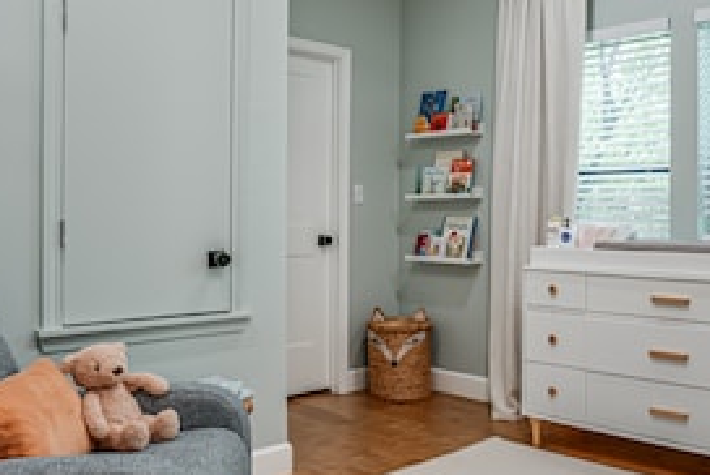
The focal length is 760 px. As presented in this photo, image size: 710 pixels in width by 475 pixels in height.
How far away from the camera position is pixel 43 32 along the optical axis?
2.60 metres

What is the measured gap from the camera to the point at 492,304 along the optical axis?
401 cm

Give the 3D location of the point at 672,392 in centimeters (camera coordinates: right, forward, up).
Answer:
(123, 278, -61)

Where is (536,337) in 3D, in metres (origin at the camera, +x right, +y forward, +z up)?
(0.82, 3.33, -0.45)

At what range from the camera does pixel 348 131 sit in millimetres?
4443

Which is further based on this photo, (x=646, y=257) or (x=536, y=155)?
(x=536, y=155)

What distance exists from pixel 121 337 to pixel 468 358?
2.12 metres

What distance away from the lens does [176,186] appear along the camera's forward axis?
286 cm

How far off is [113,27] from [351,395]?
2.49 m

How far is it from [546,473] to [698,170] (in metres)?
1.48

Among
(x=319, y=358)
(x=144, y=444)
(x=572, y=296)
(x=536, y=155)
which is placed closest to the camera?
(x=144, y=444)

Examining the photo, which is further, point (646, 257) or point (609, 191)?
point (609, 191)

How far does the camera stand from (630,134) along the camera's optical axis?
3.51 metres

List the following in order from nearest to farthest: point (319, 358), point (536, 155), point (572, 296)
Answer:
point (572, 296) < point (536, 155) < point (319, 358)

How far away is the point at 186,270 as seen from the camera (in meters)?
2.89

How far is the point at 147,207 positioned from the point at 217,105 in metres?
0.46

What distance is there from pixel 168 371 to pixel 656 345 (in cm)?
181

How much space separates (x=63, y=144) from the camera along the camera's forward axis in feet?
8.65

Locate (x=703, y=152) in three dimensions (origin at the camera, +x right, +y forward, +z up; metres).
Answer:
(1.57, 3.19, 0.38)

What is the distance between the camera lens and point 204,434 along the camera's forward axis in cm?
201

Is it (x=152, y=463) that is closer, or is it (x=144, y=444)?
(x=152, y=463)

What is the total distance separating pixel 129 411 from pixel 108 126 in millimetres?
1076

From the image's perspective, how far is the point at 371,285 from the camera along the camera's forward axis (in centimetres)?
462
